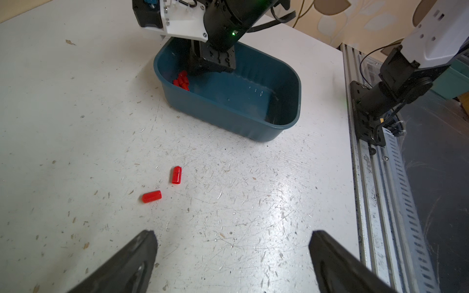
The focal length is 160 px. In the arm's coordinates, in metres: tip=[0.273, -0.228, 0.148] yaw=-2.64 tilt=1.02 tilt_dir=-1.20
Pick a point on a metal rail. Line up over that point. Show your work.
Metal rail: pixel (381, 203)
Going straight down, the gripper lands at: (211, 244)
Gap right in the picture ≈ 0.315 m
Gap up in the picture ≈ 0.065 m
Picture right, in the arm's axes = (cos(yaw), sin(yaw)) = (cos(-2.64), sin(-2.64)) = (-0.877, -0.481)
Picture up, in the arm's axes = (-sin(yaw), cos(yaw)) = (0.481, -0.877)
Move = gap right × picture right + gap up × picture up = 0.315 × (-0.877, -0.481) + 0.065 × (0.481, -0.877) = (-0.245, -0.209) m
Target = tip + move = (0.273, -0.228) + (-0.245, -0.209) = (0.028, -0.437) m
Distance to move = √((-0.245)² + (-0.209)²) = 0.322 m
Lined up to begin with (within 0.02 m)? 0.322 ≥ 0.02, so no
